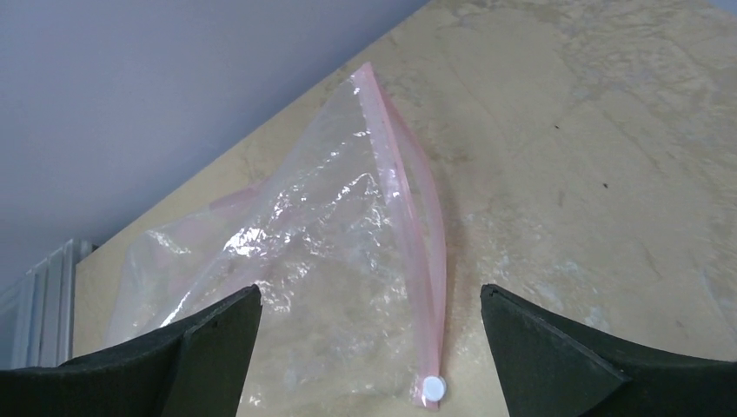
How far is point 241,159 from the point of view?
17.40 inches

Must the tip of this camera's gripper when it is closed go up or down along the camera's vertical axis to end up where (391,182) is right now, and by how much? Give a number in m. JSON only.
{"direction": "up", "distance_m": 0.045}

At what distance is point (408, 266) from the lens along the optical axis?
22.3 cm

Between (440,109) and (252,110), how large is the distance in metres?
0.242

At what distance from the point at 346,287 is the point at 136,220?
1.072 ft

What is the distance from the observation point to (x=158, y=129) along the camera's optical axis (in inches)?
17.22

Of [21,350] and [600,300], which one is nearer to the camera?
[600,300]

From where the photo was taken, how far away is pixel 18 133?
1.244 ft

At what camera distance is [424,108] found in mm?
361

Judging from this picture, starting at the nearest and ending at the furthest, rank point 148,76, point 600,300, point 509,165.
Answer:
point 600,300, point 509,165, point 148,76

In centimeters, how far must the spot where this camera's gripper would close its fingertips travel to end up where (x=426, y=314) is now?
11.0

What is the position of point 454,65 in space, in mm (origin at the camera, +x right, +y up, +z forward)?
(77, 145, 367)

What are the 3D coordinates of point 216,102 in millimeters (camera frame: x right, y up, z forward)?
(-187, 131, 441)

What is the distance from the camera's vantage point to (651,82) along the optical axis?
0.933ft

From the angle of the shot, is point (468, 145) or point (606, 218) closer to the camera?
point (606, 218)

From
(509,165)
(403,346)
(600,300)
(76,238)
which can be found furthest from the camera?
(76,238)

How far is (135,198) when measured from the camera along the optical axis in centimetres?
49.3

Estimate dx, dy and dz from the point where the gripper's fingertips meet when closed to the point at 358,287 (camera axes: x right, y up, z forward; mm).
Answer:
(-12, -35, 169)

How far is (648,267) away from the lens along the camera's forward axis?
0.240m

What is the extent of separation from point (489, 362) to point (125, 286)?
1.516 ft

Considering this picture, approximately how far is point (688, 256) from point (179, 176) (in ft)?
1.733

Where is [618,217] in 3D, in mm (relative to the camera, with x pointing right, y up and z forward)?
(168, -3, 258)

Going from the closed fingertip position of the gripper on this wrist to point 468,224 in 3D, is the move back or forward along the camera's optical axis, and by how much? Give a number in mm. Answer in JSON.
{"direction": "forward", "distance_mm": 152}

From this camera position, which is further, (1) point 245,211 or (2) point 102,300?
(2) point 102,300

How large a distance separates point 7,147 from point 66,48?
13.4 centimetres

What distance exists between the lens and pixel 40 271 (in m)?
0.509

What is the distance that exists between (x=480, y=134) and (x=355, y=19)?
0.714 feet
